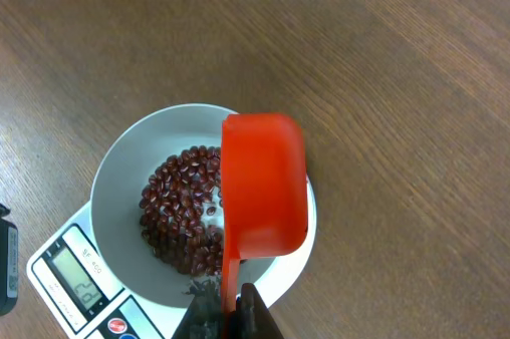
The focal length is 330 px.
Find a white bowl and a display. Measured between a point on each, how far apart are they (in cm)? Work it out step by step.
White bowl: pixel (180, 126), depth ≈ 21.6 cm
Display: pixel (77, 279), depth ≈ 25.4 cm
Offset across the image ≈ 14.3 cm
Depth offset = 25.4 − 21.6 = 3.8 cm
Total distance = √(offset across the image² + depth offset²) = √(14.3² + 3.8²) = 14.8 cm
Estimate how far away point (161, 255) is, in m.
0.225
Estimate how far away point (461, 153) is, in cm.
26.2
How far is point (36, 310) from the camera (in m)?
0.271
